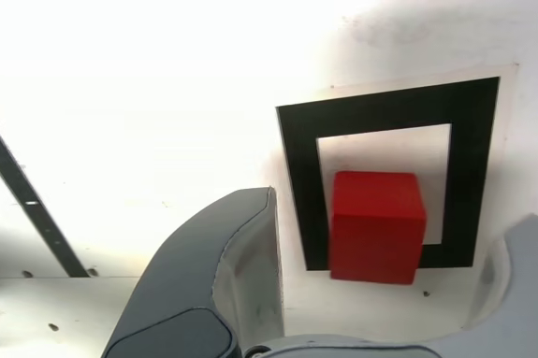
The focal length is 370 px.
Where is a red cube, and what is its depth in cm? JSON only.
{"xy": [379, 214], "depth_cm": 15.8}
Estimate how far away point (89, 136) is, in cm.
20.7
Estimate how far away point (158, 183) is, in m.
0.217
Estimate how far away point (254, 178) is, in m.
0.203
